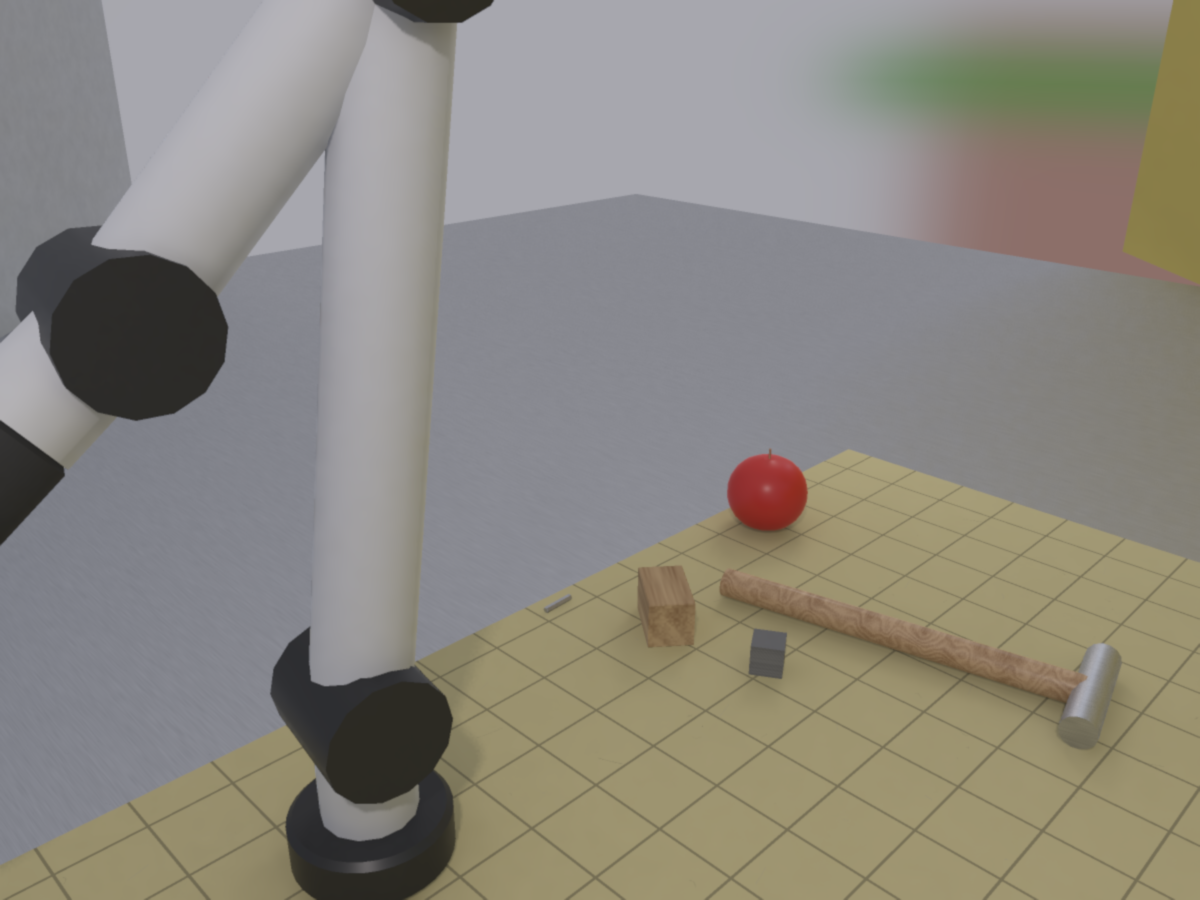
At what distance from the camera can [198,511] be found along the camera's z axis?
102.46 inches

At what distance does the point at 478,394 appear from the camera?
3405 mm

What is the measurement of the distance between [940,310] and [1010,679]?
3844mm

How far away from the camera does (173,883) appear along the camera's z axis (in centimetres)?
62.6

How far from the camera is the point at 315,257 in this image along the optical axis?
525.2cm

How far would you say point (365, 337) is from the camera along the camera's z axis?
0.511 m

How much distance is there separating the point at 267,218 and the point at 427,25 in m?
0.116

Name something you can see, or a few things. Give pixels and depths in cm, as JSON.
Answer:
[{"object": "block", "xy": [767, 653], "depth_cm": 81.5}]

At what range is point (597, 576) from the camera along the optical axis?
968mm

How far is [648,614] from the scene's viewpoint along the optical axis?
0.848m

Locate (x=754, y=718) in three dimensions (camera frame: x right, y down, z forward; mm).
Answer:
(115, 199, 775)

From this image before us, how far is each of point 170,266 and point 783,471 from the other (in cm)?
67.4

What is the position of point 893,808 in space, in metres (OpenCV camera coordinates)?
(0.193, 0.236, 0.689)

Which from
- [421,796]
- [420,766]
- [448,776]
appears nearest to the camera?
[420,766]

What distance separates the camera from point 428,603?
2.208m

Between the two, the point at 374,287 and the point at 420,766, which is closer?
the point at 374,287

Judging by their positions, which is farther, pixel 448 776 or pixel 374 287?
pixel 448 776

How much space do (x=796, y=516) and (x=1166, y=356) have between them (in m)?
3.399
